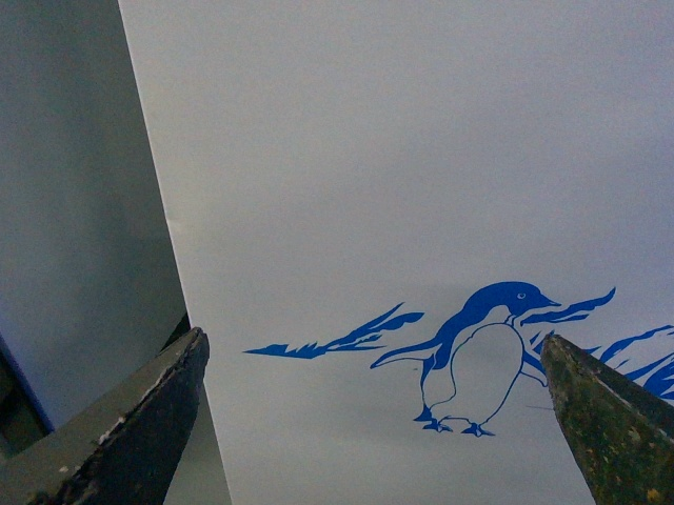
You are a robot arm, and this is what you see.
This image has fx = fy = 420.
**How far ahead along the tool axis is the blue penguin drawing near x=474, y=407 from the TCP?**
Around 10.4 centimeters to go.

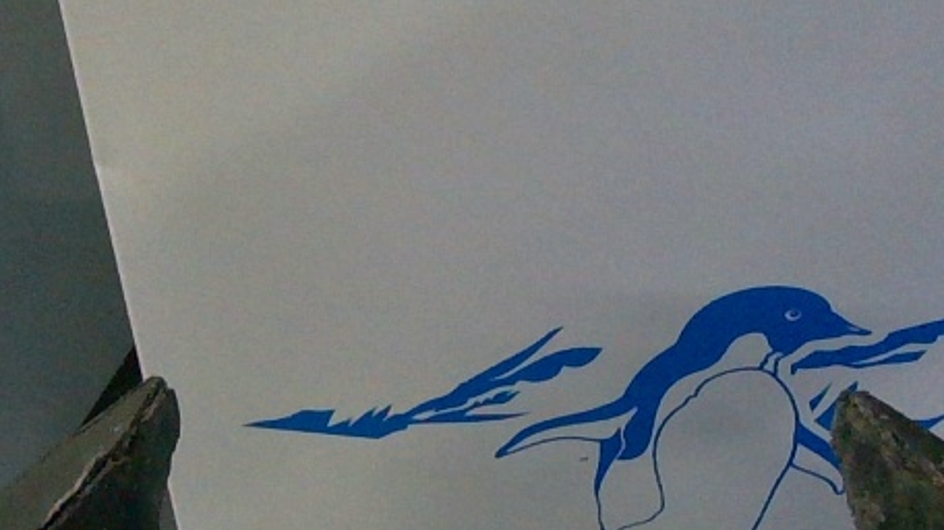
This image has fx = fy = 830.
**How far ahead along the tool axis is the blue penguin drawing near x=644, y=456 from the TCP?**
Around 10.8 centimeters to go.

